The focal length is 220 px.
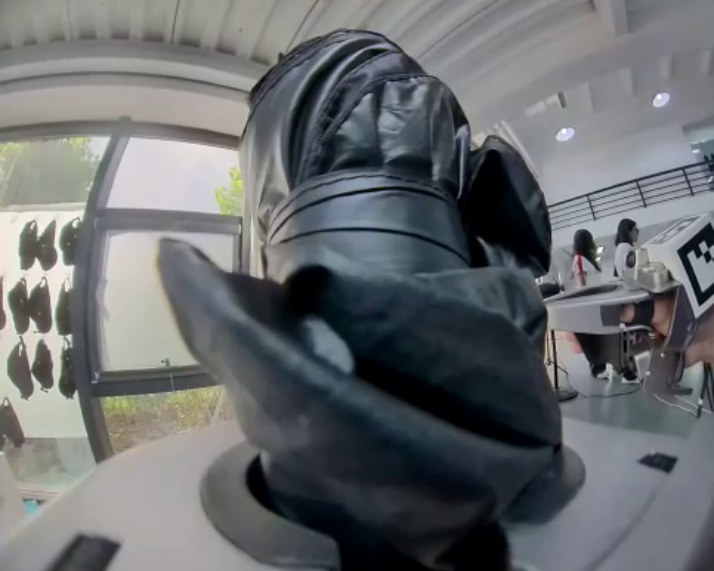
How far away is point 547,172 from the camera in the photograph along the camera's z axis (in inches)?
194.09

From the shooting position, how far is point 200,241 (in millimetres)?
1228

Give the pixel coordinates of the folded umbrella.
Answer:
(383,330)

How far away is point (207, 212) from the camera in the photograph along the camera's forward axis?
1.273 metres

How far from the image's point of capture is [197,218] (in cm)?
120.6

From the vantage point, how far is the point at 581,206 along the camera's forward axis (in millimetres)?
4284
